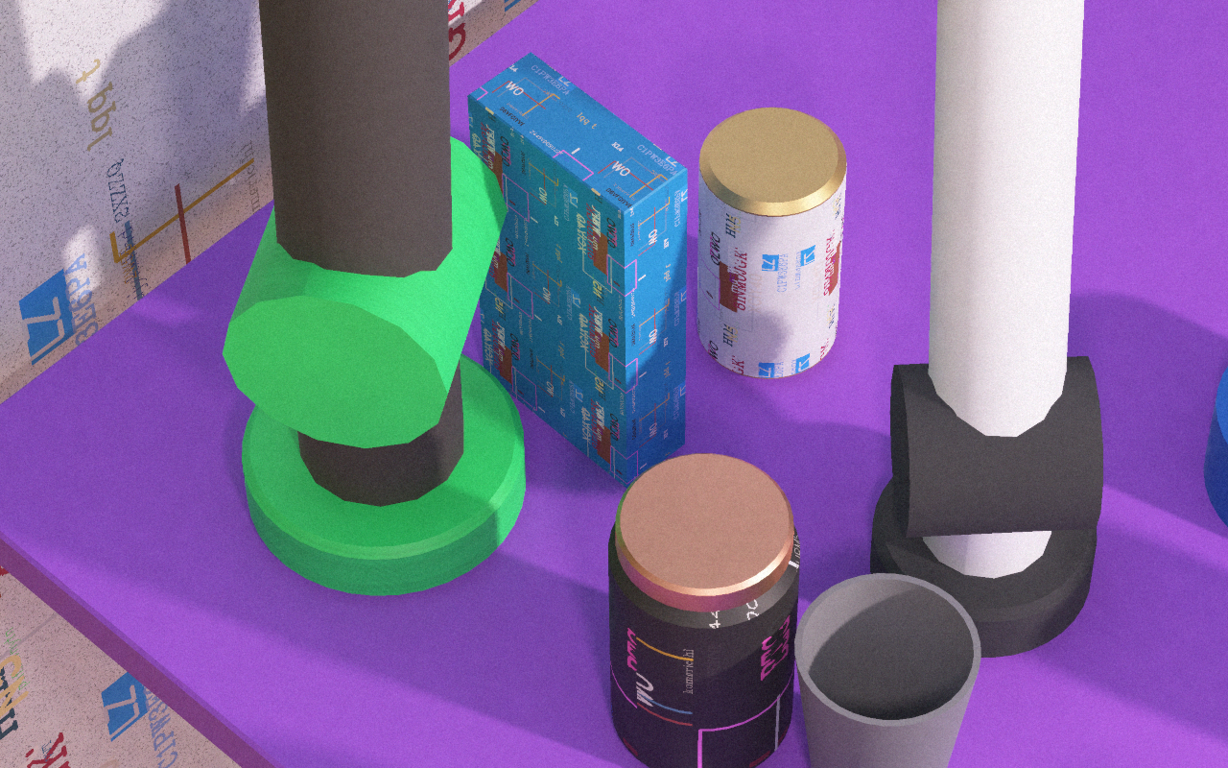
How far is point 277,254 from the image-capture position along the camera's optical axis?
4.934ft

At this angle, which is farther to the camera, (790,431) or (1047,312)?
(790,431)

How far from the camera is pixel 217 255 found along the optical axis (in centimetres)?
174.8

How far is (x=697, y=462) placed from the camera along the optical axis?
1490mm

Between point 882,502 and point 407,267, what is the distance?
25.6 cm

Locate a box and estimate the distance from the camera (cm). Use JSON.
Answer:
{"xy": [584, 269], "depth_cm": 156.5}

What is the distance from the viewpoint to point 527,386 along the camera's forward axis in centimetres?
167.3

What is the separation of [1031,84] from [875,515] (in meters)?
0.25

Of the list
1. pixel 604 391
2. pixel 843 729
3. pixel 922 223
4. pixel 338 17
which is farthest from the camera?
pixel 922 223

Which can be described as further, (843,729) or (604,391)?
(604,391)

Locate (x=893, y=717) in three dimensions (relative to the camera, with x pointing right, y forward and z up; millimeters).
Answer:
(120, 1556, -143)

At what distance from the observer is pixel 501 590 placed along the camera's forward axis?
1621mm

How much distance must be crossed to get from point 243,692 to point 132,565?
88mm

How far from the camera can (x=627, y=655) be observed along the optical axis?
150.4 centimetres

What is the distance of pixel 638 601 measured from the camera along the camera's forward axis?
4.818 ft

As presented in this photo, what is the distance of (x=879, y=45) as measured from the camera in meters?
1.83

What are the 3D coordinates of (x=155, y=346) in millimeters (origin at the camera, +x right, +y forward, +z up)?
(-216, 1713, 18)

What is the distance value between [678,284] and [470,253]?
0.337 ft

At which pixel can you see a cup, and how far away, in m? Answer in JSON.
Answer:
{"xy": [885, 673], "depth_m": 1.538}
